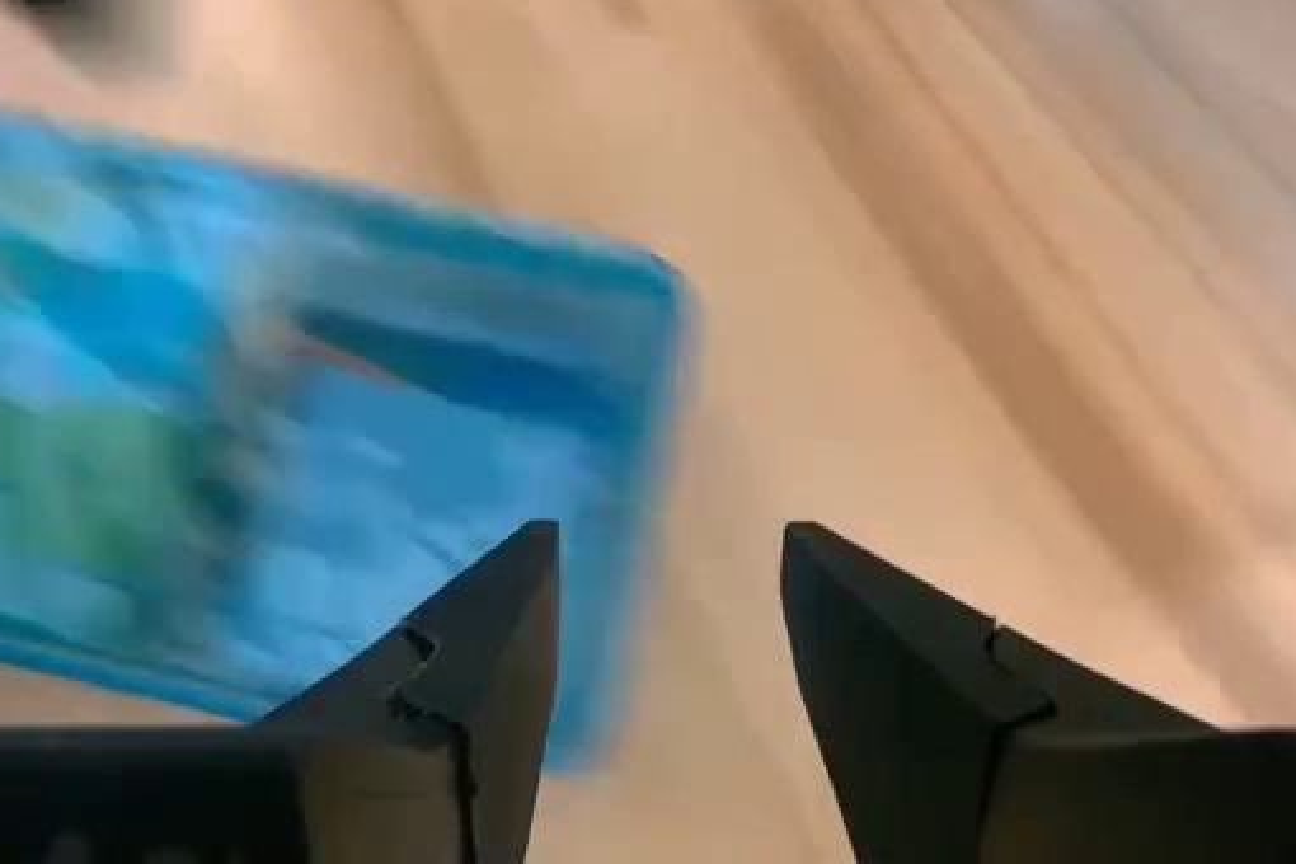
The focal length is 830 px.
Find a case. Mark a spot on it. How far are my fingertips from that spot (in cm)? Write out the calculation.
Where the fingertips would meet: at (682, 552), depth ≈ 10.9 cm
Case: at (232, 407), depth ≈ 20.1 cm
Forward = object depth − fingertip depth = 20.1 − 10.9 = 9.2 cm
Right of the fingertips ≈ -10.1 cm
Down from the fingertips ≈ -1.9 cm
Total distance = √(forward² + right² + down²) = √(9.2² + (-10.1)² + (-1.9)²) = 13.8 cm
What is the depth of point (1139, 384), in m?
0.26
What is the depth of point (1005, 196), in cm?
28.4
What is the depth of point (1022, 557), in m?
0.23
